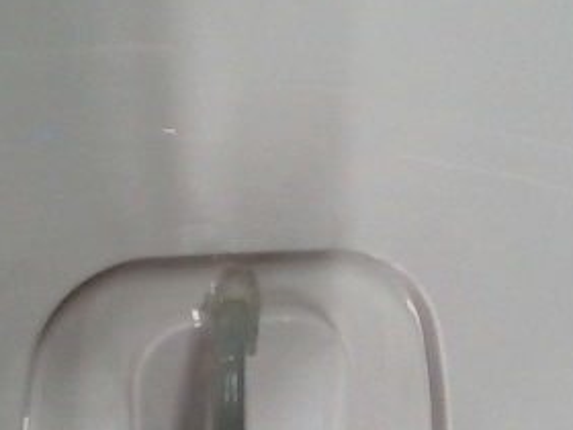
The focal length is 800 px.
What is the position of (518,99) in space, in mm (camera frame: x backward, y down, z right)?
(-174, -25, 50)

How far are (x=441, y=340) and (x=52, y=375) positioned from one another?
0.09m

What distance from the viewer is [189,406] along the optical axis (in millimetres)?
170

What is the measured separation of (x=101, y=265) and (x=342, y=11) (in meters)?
0.07

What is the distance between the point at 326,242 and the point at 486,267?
0.04 m

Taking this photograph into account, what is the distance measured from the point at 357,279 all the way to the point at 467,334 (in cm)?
2.9

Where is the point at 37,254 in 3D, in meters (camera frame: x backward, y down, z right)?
(-0.162, 0.008, -0.051)

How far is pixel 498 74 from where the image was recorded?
0.17 meters

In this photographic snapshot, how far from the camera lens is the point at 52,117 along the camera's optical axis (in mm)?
158

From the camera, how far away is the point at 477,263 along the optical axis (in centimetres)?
17.9

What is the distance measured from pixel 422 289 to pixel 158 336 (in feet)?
0.20

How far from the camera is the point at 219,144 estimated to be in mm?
165

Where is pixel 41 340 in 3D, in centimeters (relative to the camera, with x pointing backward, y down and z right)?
(-16.5, 2.7, -5.2)

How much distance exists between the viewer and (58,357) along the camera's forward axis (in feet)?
0.55

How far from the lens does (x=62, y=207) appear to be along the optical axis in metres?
0.16

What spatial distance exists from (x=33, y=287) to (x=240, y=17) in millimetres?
69

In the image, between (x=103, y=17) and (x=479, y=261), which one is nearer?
(x=103, y=17)

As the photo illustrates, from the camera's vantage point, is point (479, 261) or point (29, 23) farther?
point (479, 261)

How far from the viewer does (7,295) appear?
162mm

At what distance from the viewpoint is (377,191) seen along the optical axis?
0.17 metres
